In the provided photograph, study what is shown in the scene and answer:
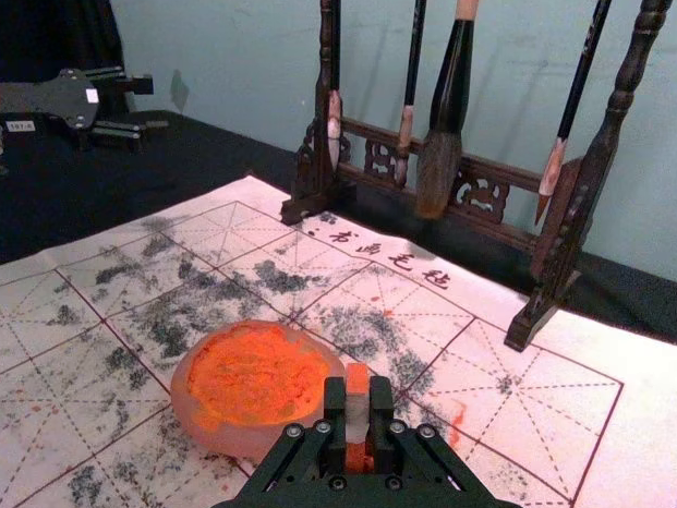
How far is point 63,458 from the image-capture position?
0.749ft

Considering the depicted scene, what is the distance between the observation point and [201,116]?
30.32 inches

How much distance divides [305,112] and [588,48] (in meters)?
0.41

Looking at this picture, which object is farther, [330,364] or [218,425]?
[330,364]

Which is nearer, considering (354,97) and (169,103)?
(354,97)

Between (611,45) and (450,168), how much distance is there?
17.8cm

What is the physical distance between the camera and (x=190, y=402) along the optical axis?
0.23m

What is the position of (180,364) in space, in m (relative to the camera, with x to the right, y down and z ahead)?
(-0.096, 0.067, 0.259)

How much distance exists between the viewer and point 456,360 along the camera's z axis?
11.36 inches

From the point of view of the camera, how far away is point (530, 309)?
29.0 centimetres

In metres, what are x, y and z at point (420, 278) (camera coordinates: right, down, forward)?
(0.069, 0.021, 0.364)

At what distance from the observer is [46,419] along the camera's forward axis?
0.810ft

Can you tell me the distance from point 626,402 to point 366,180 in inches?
10.44

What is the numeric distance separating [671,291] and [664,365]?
4.15 inches

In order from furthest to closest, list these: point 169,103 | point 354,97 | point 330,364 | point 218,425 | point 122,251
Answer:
1. point 169,103
2. point 354,97
3. point 122,251
4. point 330,364
5. point 218,425

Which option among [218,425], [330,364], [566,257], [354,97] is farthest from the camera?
[354,97]

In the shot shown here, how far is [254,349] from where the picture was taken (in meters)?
0.27

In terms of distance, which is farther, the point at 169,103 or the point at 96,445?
the point at 169,103

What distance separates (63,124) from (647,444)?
18.02 inches

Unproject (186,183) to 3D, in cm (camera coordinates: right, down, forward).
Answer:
(-19.0, -8.8, 53.6)

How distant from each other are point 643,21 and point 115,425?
0.36 metres

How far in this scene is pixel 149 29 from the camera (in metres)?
0.78

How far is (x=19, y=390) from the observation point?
264 mm
